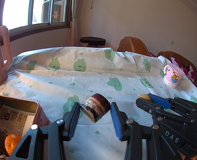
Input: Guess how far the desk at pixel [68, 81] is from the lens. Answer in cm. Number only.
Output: 24.2
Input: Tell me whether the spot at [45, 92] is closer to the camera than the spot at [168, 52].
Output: yes
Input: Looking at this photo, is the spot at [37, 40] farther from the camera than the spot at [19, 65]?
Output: yes
